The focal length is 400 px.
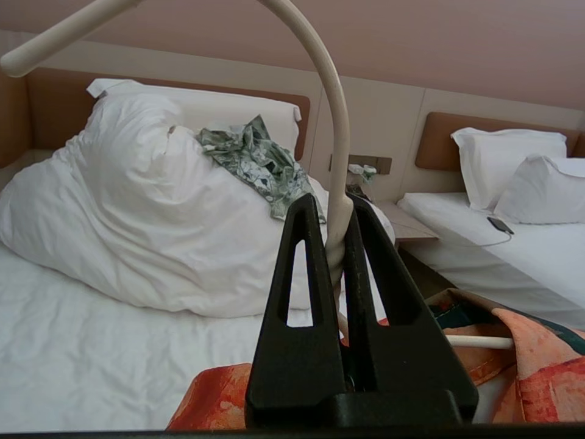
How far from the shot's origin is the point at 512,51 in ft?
6.713

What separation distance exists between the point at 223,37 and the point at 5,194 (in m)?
0.988

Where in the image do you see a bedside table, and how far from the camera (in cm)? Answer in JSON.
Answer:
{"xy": [409, 226], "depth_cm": 184.0}

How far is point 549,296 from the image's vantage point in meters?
1.338

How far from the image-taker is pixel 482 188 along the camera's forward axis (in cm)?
193.7

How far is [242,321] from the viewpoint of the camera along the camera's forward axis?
916mm

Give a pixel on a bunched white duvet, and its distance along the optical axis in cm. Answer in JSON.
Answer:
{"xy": [134, 220], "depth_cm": 91.7}

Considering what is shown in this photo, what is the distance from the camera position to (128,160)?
906mm

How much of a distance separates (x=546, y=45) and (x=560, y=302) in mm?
1504

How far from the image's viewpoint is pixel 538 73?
7.043 feet

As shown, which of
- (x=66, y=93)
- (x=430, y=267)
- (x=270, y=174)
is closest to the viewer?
(x=270, y=174)

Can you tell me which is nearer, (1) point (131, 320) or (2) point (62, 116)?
(1) point (131, 320)

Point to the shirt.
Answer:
[573,378]

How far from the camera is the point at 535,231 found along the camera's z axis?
1.794m

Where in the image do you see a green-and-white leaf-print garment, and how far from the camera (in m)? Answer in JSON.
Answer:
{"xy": [260, 161], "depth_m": 1.010}

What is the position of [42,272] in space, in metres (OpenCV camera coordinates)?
(-0.614, 0.131, 0.969)

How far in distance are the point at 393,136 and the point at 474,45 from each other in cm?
60.0

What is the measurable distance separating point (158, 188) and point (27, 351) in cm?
40.6

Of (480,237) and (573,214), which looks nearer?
(480,237)

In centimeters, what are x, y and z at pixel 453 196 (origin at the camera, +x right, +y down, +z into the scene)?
(86.1, -11.9, 211.3)

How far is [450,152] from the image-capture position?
2.108 meters

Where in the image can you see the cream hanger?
(337, 141)
